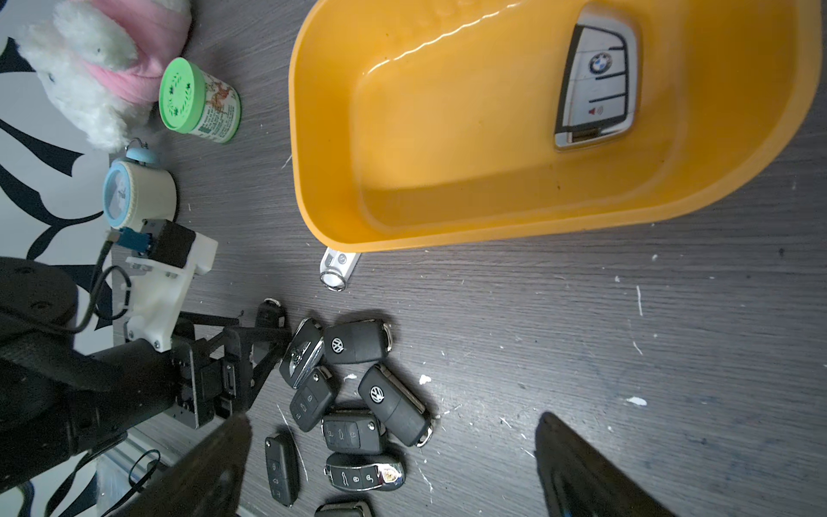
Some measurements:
**Need the left-right offset of the car key at (397, 408) wrt the fingertips. (Unit: centimeters) Use a full sentence.**
The side-to-side move that centers the gripper on the car key at (397, 408) is 0.4 cm to the left.

**If the hand keeps moving straight where it points, how far until the fingertips are level with the black VW key at (351, 429) in centimeters? Use a full sentence.**
Depth-wise, along the approach, the black VW key at (351, 429) lies in front of the fingers by 10.3 cm.

**Left or right of the gripper: the black flip key at (280, 449)? Use a full sentence.**
Relative to the gripper, the black flip key at (280, 449) is on the left.

**is the black VW key at (351, 429) more right than the gripper fingers**
No.

**Would a 21 cm advance of the TCP along its approach vector fall short of the black flip key at (280, 449)?**
No.

**Teleop check — nudging the hand 4.5 cm forward, would it still be short of the car key at (397, 408)?**
Yes.

